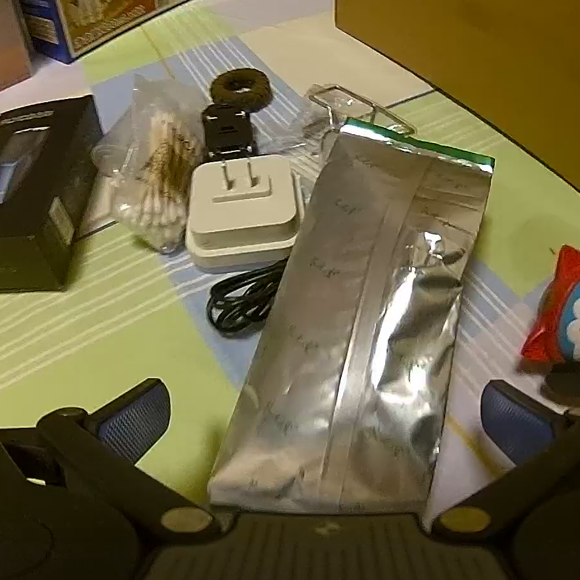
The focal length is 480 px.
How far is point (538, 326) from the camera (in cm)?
19.2
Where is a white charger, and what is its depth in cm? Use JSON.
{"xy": [244, 209], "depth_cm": 23.8}
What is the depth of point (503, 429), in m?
0.12
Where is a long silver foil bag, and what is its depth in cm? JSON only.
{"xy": [378, 298], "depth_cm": 17.3}
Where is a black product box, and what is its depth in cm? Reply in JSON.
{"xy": [20, 202], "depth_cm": 21.5}
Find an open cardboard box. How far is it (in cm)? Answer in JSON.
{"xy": [531, 30], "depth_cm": 25.3}
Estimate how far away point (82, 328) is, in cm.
22.3
